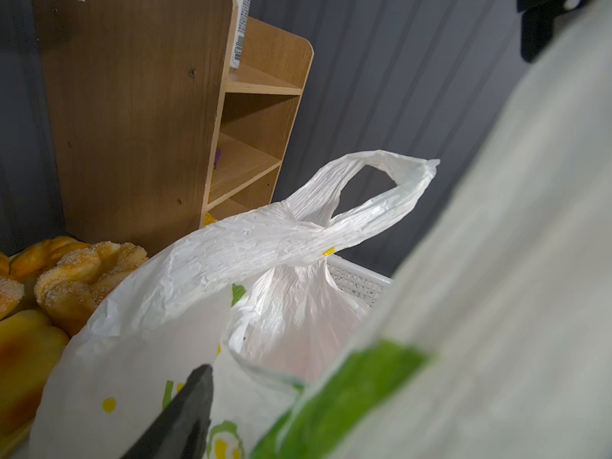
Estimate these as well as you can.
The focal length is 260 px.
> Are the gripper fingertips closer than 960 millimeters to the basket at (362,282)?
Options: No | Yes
Yes
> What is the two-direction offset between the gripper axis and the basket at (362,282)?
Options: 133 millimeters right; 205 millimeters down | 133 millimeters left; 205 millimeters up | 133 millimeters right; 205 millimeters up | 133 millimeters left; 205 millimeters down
133 millimeters right; 205 millimeters down
